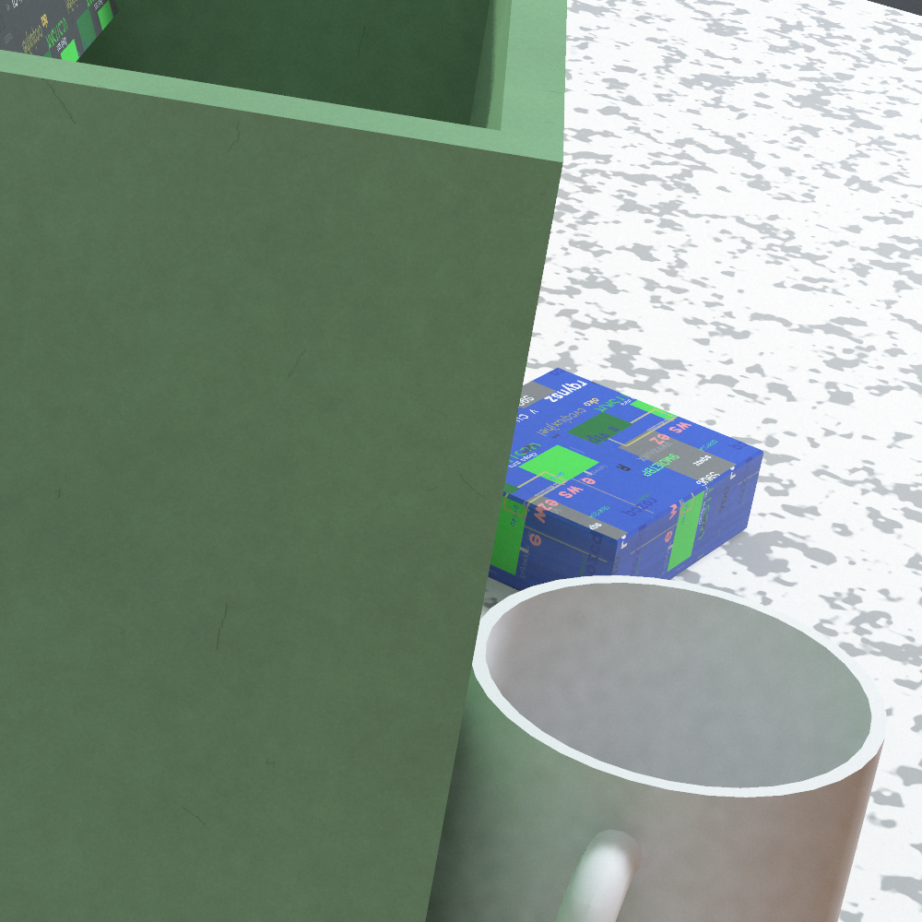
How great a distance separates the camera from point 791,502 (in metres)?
0.826

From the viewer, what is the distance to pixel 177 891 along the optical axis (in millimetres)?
451

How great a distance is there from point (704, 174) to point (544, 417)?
30.0 centimetres

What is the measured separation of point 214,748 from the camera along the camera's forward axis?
439 mm

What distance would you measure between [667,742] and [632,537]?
13.9cm

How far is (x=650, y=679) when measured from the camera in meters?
0.596

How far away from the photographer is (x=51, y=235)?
0.404 meters

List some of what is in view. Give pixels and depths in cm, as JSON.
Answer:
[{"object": "box", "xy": [614, 487], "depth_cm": 75.7}]

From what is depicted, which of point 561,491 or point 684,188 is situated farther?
point 684,188

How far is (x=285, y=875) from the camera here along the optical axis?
0.449 metres

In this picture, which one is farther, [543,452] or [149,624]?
[543,452]

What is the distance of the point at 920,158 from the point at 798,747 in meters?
0.578

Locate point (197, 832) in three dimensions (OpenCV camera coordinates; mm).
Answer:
(-41, 57, 446)

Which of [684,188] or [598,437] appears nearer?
[598,437]

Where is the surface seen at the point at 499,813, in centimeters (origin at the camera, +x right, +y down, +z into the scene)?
(0.7, 6.6, 53.7)

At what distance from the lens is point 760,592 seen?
0.772m

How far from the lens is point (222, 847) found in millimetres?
447

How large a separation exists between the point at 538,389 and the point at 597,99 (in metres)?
0.344
